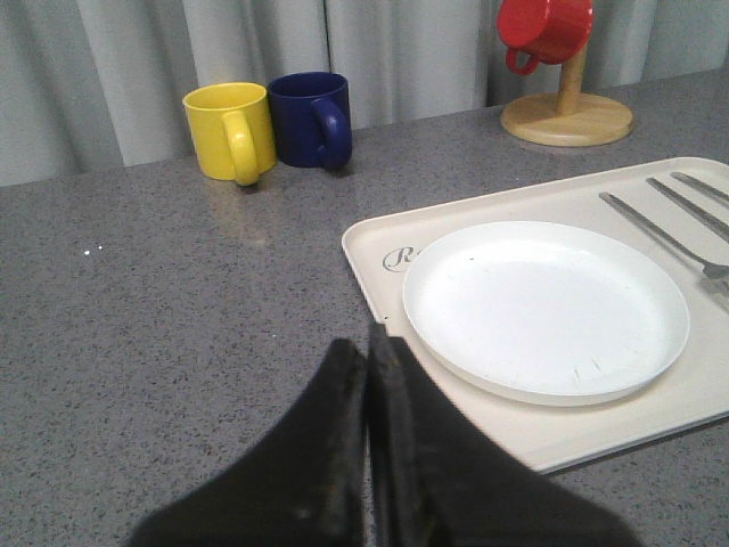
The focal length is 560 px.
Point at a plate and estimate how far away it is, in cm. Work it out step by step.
Location: (542, 312)
Opposite edges: (404, 305), (690, 322)
Size in the image = sqrt((690 - 404)^2 + (322 - 305)^2) = 287 px
Actual size ≈ 18.3 cm
Depth = focal length * actual size / size in the image = 560 * 18.3 / 287 = 35.7 cm
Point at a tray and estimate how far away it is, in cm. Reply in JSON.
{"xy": [550, 438], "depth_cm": 31.2}
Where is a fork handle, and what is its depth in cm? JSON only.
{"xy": [606, 196], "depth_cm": 51.8}
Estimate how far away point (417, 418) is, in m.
0.08
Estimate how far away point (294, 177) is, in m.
0.60
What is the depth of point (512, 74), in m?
0.73
